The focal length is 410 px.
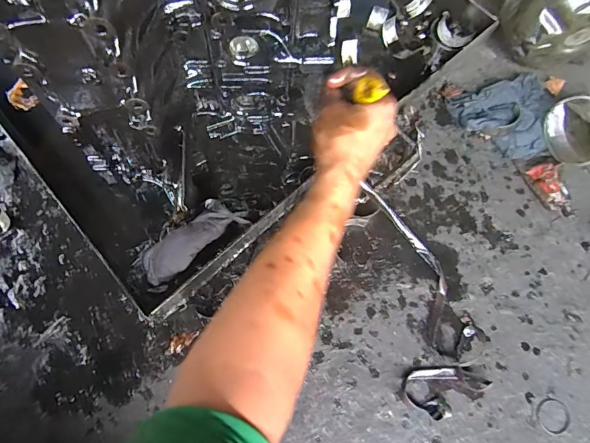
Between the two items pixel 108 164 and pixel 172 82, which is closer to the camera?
pixel 172 82

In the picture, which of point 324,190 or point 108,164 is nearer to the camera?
point 324,190

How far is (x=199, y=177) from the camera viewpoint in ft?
1.97

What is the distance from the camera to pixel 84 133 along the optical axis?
1.753 ft

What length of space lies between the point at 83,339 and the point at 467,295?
1.704 feet

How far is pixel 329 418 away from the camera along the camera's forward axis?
51.6cm

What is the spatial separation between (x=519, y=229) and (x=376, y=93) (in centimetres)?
37.7

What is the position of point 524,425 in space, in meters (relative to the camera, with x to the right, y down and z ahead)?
(0.283, 0.254, 0.540)

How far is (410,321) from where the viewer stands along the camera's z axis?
1.848 feet

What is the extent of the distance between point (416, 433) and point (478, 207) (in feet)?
1.06

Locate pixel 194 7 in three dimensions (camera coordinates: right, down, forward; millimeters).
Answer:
(-104, -221, 414)

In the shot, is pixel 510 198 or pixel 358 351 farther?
pixel 510 198

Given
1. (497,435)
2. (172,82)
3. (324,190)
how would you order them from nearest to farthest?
(324,190)
(172,82)
(497,435)

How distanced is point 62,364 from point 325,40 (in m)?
0.51

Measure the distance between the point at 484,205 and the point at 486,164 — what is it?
67mm

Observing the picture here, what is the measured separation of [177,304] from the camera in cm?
53.1

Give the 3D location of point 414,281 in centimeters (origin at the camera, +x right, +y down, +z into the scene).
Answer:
(16.2, 8.3, 58.1)

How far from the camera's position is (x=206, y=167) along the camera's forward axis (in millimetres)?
606

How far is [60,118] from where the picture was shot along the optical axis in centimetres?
42.5

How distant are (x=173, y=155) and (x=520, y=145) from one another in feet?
1.71

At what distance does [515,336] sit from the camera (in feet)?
1.89

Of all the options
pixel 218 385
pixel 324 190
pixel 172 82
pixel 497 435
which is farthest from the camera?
pixel 497 435

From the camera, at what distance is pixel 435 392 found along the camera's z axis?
53.4 cm
